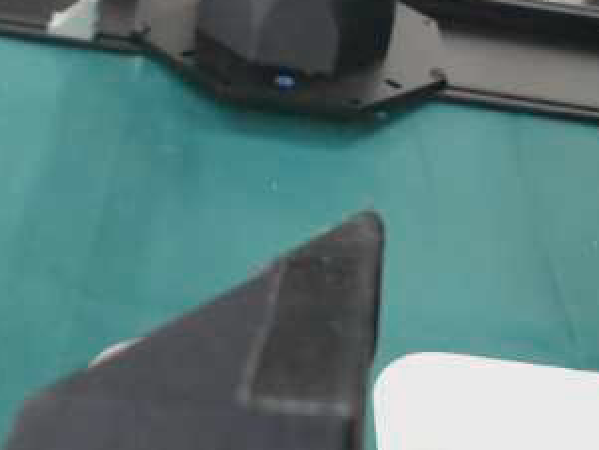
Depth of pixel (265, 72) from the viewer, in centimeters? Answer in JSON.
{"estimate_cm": 80.1}
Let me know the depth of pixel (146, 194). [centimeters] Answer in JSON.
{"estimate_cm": 69.7}
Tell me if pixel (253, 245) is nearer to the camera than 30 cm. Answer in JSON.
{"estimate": false}
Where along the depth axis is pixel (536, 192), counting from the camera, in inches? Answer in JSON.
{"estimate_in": 30.3}
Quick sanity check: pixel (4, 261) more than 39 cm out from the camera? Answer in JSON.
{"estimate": true}
